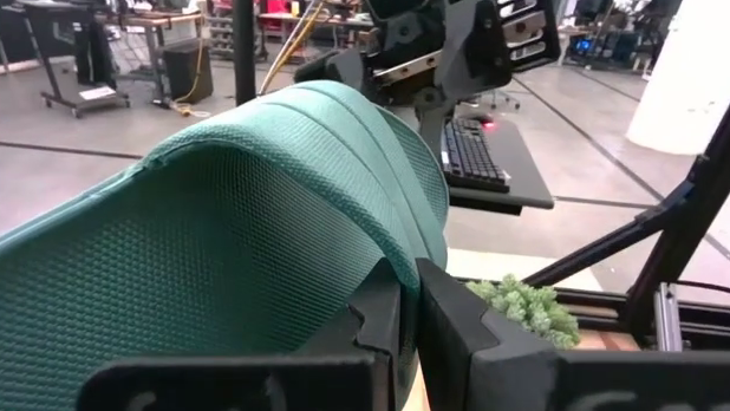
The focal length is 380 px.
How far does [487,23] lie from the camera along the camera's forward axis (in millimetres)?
230

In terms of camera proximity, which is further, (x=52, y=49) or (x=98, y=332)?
(x=52, y=49)

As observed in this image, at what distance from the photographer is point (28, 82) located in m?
4.280

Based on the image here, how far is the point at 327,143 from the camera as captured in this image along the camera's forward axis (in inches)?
3.60

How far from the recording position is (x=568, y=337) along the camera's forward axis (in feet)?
1.434

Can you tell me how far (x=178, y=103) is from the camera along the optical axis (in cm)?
395.1

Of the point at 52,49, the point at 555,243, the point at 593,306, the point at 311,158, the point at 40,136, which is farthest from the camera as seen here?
the point at 52,49

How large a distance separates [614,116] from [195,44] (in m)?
4.845

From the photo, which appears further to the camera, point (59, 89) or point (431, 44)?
point (59, 89)

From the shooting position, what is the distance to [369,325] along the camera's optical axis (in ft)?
0.216

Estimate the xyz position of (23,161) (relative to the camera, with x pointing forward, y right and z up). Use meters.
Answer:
(2.764, -2.479, 0.321)

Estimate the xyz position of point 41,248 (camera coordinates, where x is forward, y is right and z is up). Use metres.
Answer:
(0.089, -0.076, -0.010)

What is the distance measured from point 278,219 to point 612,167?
3.817 m

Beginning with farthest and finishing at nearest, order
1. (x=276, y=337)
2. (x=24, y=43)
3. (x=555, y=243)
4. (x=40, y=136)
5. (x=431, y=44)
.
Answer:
1. (x=24, y=43)
2. (x=40, y=136)
3. (x=555, y=243)
4. (x=431, y=44)
5. (x=276, y=337)

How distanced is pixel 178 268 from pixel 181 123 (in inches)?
154.52

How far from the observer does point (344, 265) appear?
15.0 centimetres

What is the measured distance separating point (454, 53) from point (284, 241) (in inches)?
6.08

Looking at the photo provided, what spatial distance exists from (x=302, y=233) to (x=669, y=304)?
0.612 meters

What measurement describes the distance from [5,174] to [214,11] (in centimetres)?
307.8

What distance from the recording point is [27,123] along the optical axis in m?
3.322

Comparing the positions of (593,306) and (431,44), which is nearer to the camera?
(431,44)

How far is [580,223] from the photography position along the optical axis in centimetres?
246.5

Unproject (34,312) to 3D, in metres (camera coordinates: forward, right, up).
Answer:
(0.090, -0.078, -0.025)
